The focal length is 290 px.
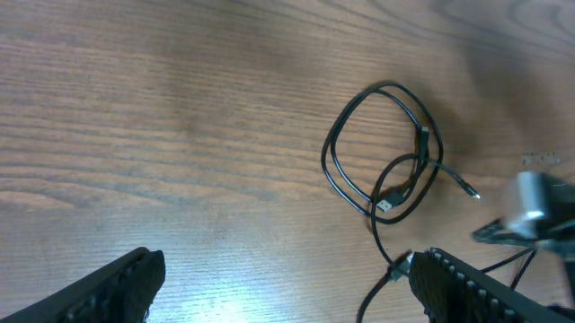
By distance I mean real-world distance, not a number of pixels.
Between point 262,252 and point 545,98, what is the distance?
48.4 cm

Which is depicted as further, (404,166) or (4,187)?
(404,166)

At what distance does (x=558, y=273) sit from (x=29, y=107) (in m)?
0.687

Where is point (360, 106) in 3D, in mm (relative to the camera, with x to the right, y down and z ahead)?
(83, -65, 341)

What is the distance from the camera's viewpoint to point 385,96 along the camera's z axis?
0.353m

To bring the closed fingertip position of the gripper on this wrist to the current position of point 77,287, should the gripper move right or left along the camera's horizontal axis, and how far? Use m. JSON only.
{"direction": "left", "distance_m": 0.045}

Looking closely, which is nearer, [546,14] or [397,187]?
[397,187]

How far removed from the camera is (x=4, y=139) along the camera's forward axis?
0.237m

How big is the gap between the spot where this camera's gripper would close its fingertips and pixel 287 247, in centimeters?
22.0

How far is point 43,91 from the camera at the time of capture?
0.807 ft

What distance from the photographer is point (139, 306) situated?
0.083 metres

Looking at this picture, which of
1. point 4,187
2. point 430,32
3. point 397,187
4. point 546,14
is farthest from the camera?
point 546,14

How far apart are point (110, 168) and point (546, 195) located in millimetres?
341

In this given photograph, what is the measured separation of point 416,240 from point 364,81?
20.4 centimetres

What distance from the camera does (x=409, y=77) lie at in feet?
1.196

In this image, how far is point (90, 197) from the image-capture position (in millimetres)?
254

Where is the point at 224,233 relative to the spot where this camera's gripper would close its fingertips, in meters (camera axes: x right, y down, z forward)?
(-0.064, 0.037, 0.193)

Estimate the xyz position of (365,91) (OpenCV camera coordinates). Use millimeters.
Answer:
(89, -83, 344)

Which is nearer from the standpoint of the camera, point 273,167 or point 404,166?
point 273,167

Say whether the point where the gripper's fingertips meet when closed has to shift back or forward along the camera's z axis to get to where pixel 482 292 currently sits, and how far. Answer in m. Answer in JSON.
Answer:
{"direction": "back", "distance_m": 0.028}

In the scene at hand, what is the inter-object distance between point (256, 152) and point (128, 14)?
0.573ft

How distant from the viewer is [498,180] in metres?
0.406

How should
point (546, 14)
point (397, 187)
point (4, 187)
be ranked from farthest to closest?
point (546, 14), point (397, 187), point (4, 187)

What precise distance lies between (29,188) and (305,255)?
258 mm

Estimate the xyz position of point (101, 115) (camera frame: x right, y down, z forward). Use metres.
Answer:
(-0.168, -0.042, 0.259)

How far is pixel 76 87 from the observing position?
0.254m

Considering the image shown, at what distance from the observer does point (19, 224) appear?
9.36 inches
